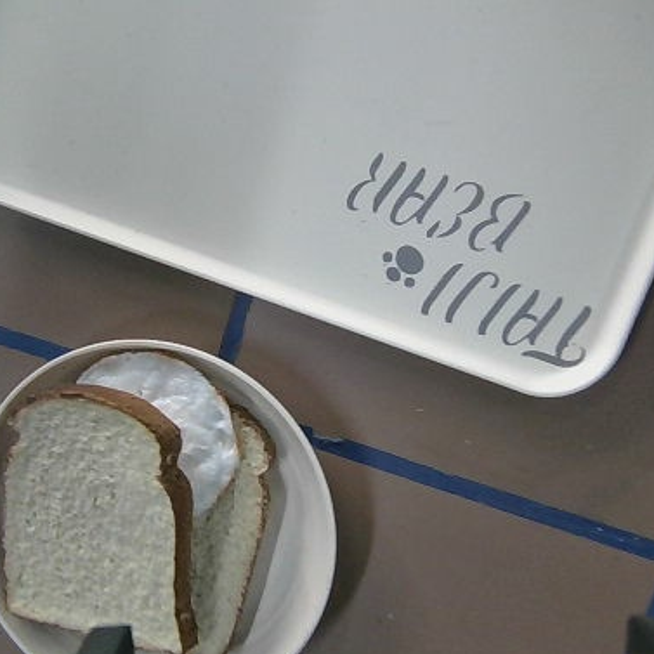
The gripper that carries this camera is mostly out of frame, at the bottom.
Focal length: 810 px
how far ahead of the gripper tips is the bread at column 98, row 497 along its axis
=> 230 millimeters
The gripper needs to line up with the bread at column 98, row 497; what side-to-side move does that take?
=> Left 119 millimeters
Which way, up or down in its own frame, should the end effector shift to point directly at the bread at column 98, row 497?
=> Down
